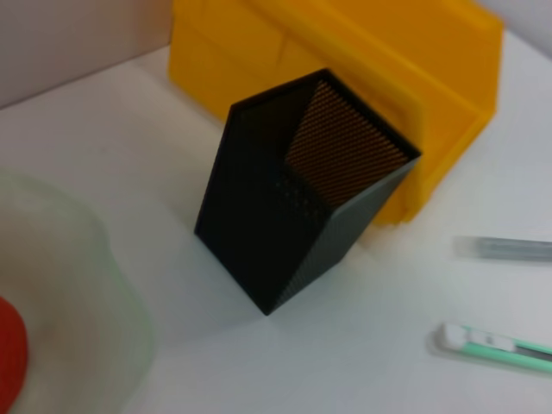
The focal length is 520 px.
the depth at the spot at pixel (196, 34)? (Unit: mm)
375 mm
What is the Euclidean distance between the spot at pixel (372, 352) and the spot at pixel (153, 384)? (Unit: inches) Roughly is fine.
5 in
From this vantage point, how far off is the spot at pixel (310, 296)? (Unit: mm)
335 mm
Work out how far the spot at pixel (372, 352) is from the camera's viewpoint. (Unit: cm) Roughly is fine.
32 cm
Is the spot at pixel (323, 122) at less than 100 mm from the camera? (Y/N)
N
